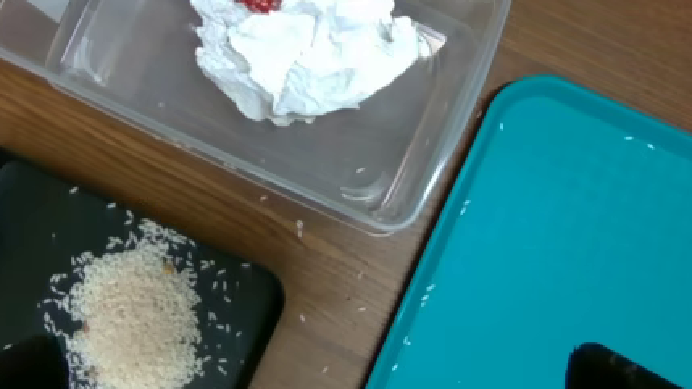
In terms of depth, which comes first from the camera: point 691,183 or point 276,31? Point 276,31.
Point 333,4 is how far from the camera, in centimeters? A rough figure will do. Roughly 40 cm.
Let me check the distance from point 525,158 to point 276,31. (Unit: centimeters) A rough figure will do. Roughly 22 cm.
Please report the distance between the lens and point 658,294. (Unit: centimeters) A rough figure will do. Roughly 44 cm.
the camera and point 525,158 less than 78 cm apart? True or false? True.
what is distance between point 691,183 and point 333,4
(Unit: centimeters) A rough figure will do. Roughly 33 cm.
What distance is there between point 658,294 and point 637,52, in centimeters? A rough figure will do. Roughly 20 cm.
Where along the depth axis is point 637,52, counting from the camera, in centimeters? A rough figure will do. Roughly 45 cm.
